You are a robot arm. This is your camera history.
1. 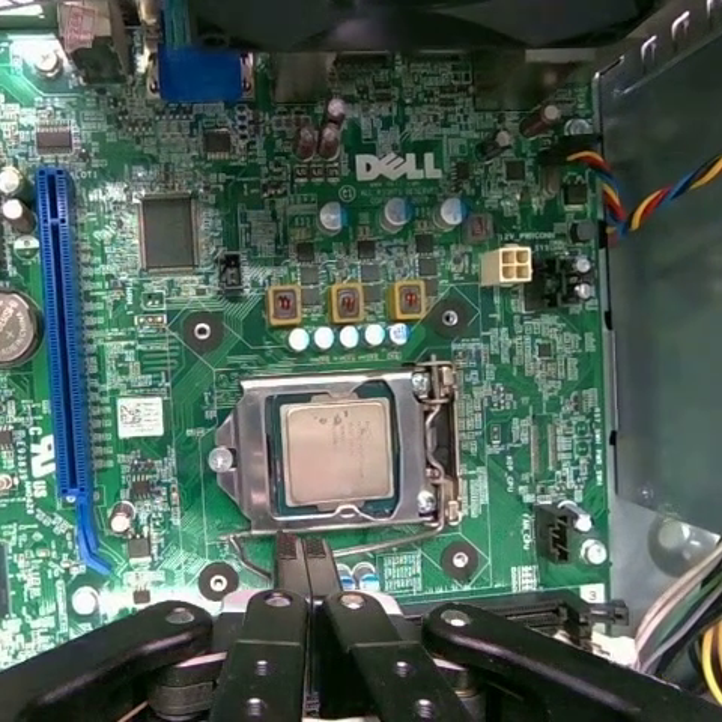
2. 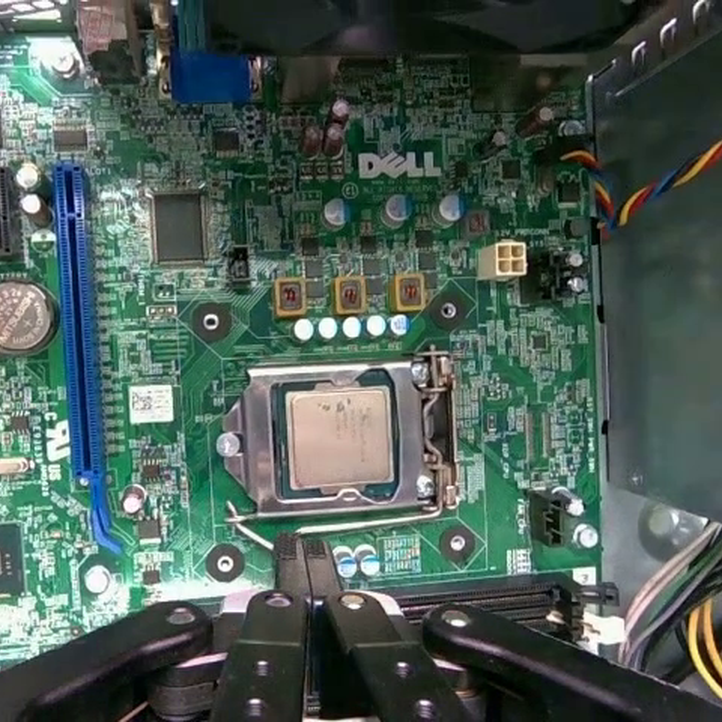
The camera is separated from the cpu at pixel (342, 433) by 0.184m.
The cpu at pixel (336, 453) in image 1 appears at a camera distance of 0.176m.
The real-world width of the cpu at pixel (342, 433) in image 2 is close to 0.032m.
